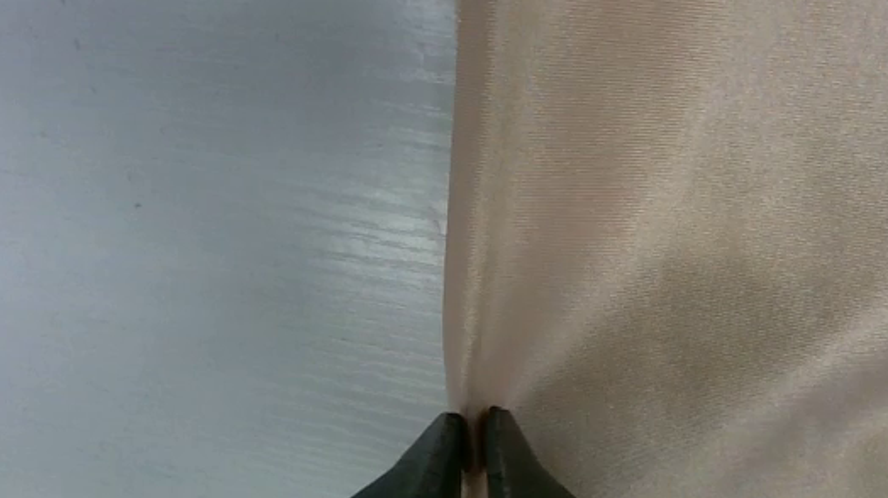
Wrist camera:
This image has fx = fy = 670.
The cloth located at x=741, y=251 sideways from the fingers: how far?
5.5 centimeters right

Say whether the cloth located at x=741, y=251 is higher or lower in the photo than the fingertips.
higher

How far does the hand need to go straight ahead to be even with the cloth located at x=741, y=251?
2.0 centimeters

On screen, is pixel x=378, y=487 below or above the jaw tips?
below

